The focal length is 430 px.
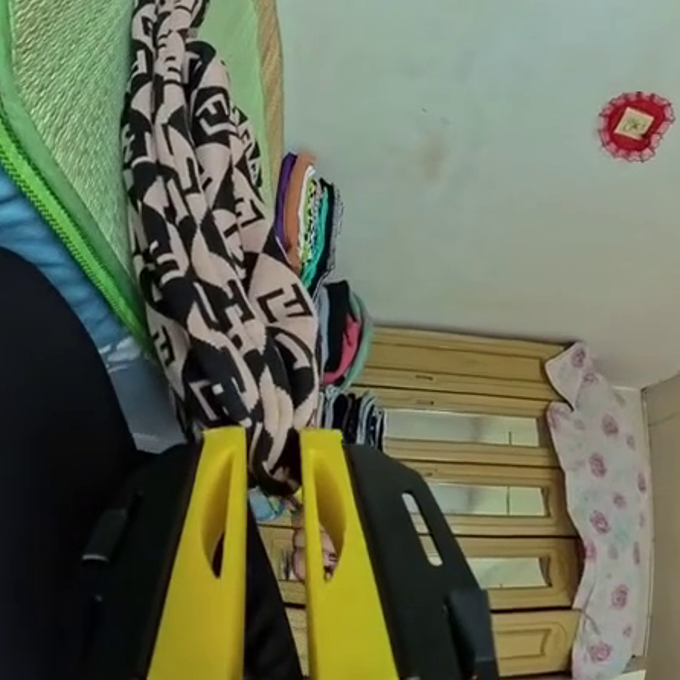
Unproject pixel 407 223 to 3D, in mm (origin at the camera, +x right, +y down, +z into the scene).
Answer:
(317, -544, 1992)

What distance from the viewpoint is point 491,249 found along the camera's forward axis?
2.11 meters

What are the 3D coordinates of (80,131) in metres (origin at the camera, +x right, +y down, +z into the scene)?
(-0.150, -0.138, 0.223)

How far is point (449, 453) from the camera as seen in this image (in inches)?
95.88

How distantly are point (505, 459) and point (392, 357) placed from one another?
924 mm

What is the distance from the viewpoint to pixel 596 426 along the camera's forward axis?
99.86 inches

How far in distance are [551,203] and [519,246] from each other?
0.31 meters

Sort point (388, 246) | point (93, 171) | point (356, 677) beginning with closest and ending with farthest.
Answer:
point (356, 677), point (93, 171), point (388, 246)

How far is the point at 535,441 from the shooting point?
2.51 metres

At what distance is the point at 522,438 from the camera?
8.254ft

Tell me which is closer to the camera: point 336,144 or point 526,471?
point 336,144

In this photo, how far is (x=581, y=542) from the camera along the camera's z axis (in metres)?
2.15

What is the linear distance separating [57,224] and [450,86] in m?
1.52

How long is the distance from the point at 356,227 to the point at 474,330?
119.1cm

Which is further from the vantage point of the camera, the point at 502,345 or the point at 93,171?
the point at 502,345

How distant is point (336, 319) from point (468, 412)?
102.4 cm

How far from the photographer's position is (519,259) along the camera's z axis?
216.5cm

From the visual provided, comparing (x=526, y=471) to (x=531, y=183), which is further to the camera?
(x=526, y=471)

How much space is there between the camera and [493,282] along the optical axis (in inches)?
92.35

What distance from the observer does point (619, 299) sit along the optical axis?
7.625 feet

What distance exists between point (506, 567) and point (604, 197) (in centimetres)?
198.9

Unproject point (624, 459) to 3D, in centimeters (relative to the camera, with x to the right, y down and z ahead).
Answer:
(191.0, 66.4, 245.5)

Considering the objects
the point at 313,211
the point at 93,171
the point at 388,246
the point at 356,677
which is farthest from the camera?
the point at 388,246
